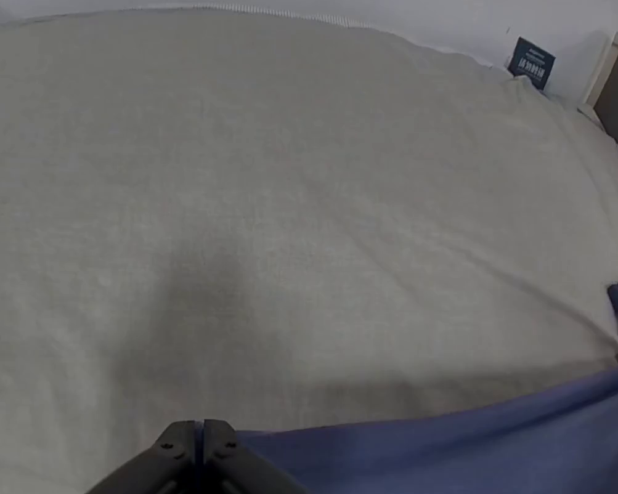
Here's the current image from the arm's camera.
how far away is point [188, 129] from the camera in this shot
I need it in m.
Approximately 0.296 metres.
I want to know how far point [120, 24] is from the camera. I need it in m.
Approximately 0.476 metres.
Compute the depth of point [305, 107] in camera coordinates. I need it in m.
Approximately 0.365 metres.
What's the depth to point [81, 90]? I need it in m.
Approximately 0.315 metres.
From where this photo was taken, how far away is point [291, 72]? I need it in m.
Approximately 0.422 metres.
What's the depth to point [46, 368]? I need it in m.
Approximately 0.145 metres.
